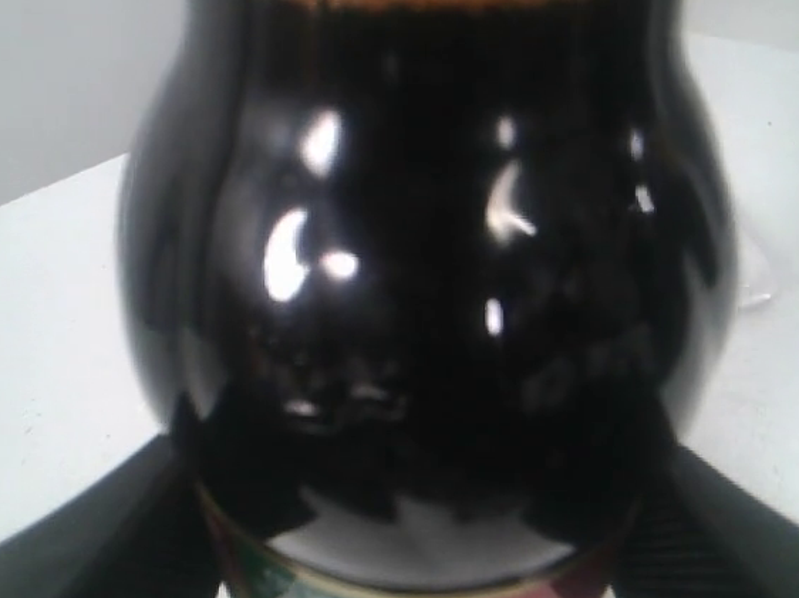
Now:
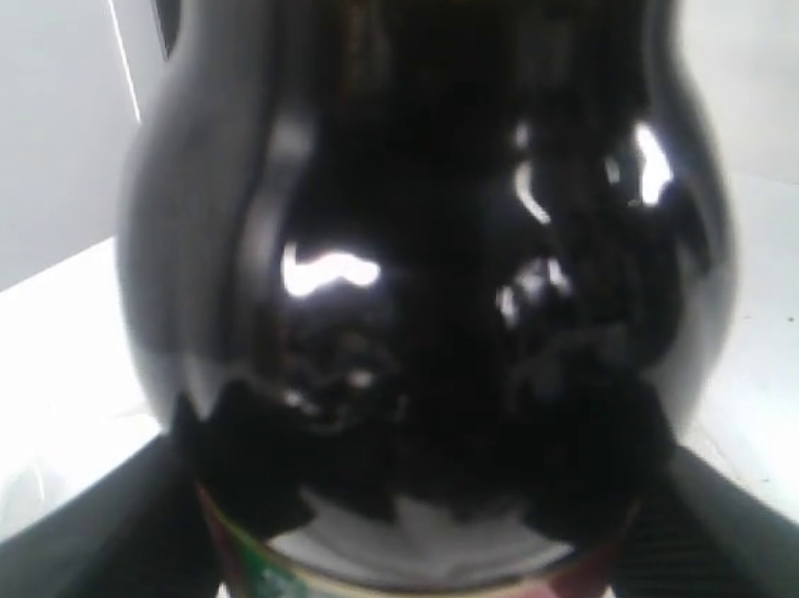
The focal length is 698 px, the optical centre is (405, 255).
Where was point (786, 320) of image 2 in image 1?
[767, 124]
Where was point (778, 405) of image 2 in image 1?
[742, 161]
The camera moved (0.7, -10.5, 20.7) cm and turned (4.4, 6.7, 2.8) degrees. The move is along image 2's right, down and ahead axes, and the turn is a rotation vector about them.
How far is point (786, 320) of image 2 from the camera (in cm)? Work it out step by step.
Same point in image 1: (767, 124)
Lens distortion: small
Corrected for the turn = (767, 124) rotated by (-4.4, -6.7, -2.8) degrees = (660, 170)
Parallax in y = 170 - 320 = -150 px
Pixels from centre = 170 - 255 = -85 px
Depth = (focal length * move down - pixels from centre * move ahead) / parallax = (698 * (-10.5) - (-85) * 20.7) / (-150) = (-7329 - (-1759.5)) / (-150) = -5569.5 / (-150) = 37.1 cm
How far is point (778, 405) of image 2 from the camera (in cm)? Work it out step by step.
Same point in image 1: (742, 161)
Lens distortion: small
Corrected for the turn = (742, 161) rotated by (-4.4, -6.7, -2.8) degrees = (641, 205)
Parallax in y = 205 - 405 = -200 px
Pixels from centre = 205 - 255 = -50 px
Depth = (focal length * move down - pixels from centre * move ahead) / parallax = (698 * (-10.5) - (-50) * 20.7) / (-200) = (-7329 - (-1035)) / (-200) = -6294 / (-200) = 31.5 cm
